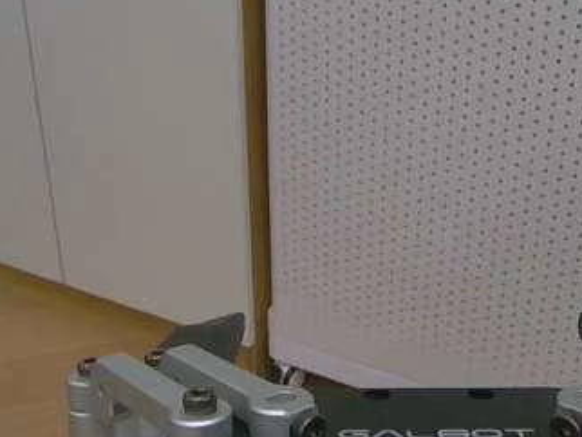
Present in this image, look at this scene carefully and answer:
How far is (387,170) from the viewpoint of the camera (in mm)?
909

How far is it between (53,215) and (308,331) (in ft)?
1.65

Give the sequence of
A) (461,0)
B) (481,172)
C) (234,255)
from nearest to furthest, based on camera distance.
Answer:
1. (461,0)
2. (481,172)
3. (234,255)

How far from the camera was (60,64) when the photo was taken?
1130 mm

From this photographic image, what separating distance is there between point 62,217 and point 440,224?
26.90 inches

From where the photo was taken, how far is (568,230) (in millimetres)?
806

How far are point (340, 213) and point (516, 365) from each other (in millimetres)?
305

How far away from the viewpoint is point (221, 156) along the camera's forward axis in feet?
3.39

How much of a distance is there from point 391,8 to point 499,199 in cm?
26.4

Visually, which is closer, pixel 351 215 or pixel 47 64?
pixel 351 215

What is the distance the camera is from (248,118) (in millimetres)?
990

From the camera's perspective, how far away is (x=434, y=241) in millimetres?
910

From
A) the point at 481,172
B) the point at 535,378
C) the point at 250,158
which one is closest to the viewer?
the point at 481,172

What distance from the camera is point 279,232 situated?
1.05 meters

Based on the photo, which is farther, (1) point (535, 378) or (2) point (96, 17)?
(2) point (96, 17)

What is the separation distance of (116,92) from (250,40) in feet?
0.84

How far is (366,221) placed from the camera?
957 millimetres

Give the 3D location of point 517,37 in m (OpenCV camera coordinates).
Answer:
(0.250, -0.200, 0.753)

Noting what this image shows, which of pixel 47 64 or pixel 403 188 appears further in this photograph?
pixel 47 64

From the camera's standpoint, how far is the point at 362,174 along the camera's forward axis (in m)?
0.93

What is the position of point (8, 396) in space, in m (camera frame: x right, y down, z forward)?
(-0.433, 0.273, 1.182)

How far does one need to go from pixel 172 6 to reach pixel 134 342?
0.58m

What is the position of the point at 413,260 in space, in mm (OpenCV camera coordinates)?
(162, 56, 939)
